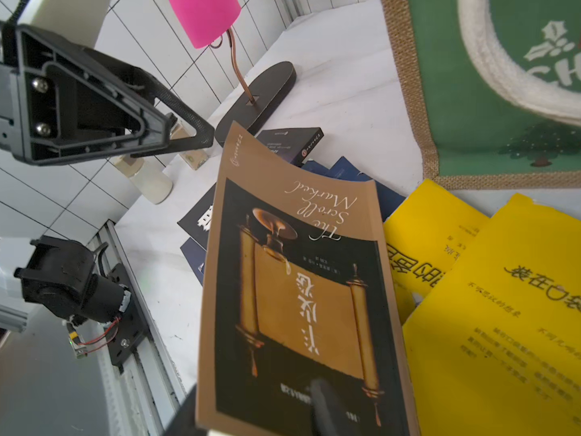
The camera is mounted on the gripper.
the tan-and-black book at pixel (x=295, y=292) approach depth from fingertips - 5.4 cm
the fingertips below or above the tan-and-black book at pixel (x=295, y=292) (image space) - below
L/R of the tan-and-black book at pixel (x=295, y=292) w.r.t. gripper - right
